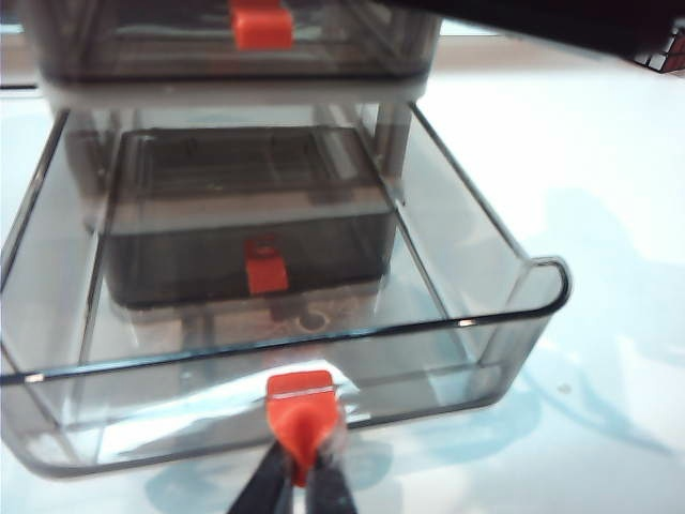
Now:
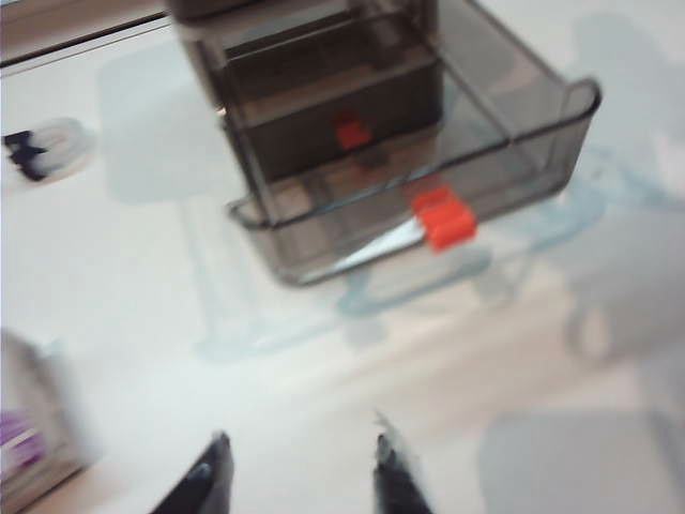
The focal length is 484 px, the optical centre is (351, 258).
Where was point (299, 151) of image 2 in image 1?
[188, 277]
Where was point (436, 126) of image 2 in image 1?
[377, 284]
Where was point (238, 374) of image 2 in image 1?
out of view
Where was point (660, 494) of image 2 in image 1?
out of view
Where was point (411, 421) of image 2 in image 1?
out of view
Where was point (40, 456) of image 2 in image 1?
out of view
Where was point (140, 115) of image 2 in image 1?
[9, 179]
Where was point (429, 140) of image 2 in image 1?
[364, 299]
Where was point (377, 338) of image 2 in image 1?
out of view
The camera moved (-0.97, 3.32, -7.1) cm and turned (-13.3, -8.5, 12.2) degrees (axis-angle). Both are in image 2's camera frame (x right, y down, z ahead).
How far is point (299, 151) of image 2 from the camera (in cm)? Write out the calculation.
In image 1: (188, 277)
Lens distortion: small
Corrected for the turn = (188, 277) rotated by (13.3, 8.5, -12.2) degrees = (259, 191)
Parallax in x = 259 - 299 = -40 px
Pixels from centre = 259 - 351 = -92 px
Depth = (focal length * move right - pixels from centre * move ahead) / parallax = (484 * (-0.97) - (-92) * (-7.1)) / (-40) = (-469.48 - 653.2) / (-40) = -1122.68 / (-40) = 28.1 cm
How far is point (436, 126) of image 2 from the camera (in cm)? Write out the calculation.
In image 1: (377, 284)
Lens distortion: small
Corrected for the turn = (377, 284) rotated by (13.3, 8.5, -12.2) degrees = (444, 156)
Parallax in y = 156 - 126 = 30 px
Pixels from centre = 156 - 258 = -102 px
Depth = (focal length * move down - pixels from centre * move ahead) / parallax = (484 * 3.32 - (-102) * (-7.1)) / 30 = (1606.88 - 724.2) / 30 = 882.68 / 30 = 29.4 cm
